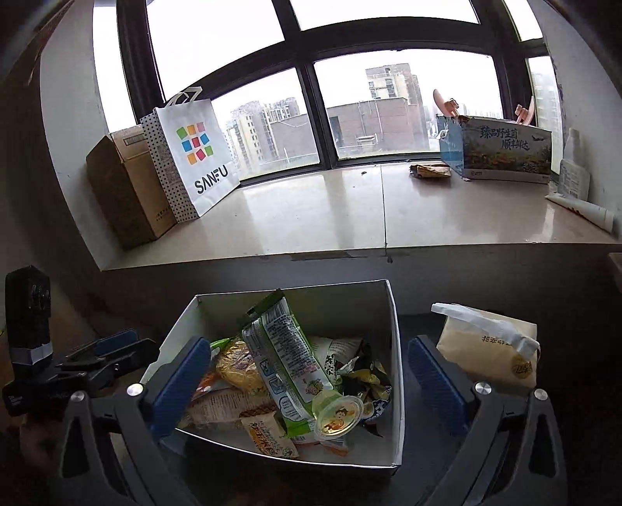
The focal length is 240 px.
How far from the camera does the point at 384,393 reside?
219 millimetres

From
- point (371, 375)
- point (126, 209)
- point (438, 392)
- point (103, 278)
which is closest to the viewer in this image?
point (438, 392)

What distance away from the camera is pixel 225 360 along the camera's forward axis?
0.889ft

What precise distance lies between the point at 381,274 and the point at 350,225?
4.09 inches

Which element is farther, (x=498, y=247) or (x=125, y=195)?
(x=125, y=195)

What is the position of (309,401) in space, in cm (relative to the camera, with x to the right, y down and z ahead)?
(0.3, 13.1, 21.1)

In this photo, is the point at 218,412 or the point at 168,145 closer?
the point at 218,412

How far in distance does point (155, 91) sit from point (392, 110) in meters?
1.045

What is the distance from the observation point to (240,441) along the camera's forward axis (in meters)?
0.241

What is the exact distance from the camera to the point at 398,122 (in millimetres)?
661

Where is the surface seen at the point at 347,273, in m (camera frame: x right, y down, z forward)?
(0.061, 0.007, 0.352)

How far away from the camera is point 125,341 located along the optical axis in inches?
8.06

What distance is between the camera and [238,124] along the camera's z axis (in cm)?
79.8

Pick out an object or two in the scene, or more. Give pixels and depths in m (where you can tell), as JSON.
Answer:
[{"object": "shopping bag", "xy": [198, 156], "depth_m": 0.700}, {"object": "tan paper bag", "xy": [490, 350], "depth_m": 0.188}, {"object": "brown carton", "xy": [124, 187], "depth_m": 0.553}, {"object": "small jelly cup", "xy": [337, 415], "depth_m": 0.194}, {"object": "window ledge", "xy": [311, 210]}]

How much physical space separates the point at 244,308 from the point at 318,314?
109 mm

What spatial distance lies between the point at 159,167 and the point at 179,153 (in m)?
0.081

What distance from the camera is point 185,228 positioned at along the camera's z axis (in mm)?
651

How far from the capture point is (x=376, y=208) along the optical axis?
1.397 feet
